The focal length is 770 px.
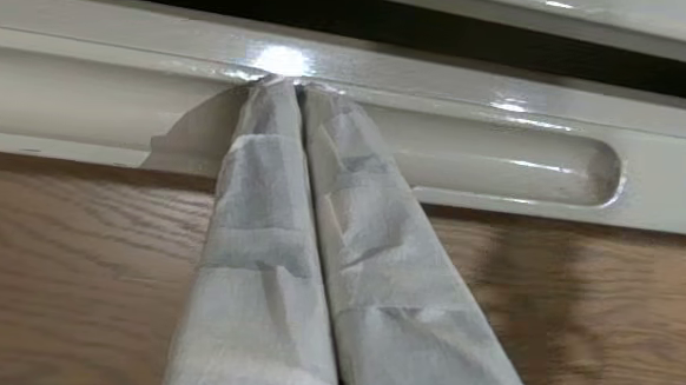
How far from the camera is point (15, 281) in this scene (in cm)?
66.1

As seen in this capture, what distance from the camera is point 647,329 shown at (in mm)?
937

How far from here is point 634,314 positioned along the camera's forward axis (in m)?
0.927

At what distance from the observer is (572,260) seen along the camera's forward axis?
887mm

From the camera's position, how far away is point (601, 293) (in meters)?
0.907

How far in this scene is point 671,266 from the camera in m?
0.937

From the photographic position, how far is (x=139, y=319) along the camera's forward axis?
709 millimetres

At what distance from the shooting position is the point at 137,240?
701 millimetres

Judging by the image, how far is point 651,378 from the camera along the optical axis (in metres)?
0.945
